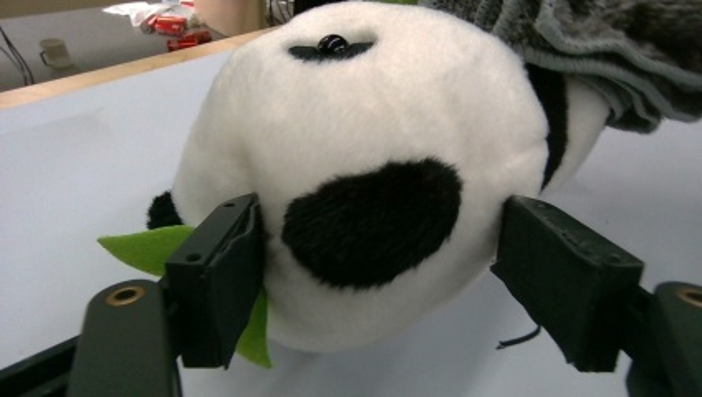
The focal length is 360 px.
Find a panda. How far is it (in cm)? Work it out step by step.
Position in the image: (381, 119)
Edges: (245, 45), (488, 264)
Size in pixels = sqrt((488 - 245)**2 + (264 - 45)**2) = 327 px
Real size ~ 11.1 cm
Distance = focal length * real size / size in pixels = 360 * 11.1 / 327 = 12.2 cm
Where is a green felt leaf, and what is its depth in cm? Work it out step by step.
Position in the image: (144, 248)
Edges: (145, 232), (151, 273)
Size in pixels = sqrt((151 - 145)**2 + (273 - 232)**2) = 41 px
Real size ~ 1.3 cm
Distance = focal length * real size / size in pixels = 360 * 1.3 / 41 = 11.4 cm
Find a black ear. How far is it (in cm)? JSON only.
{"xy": [371, 224], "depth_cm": 10.9}
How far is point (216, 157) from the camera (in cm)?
10.5
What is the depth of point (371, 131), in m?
0.11
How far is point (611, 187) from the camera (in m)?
0.28
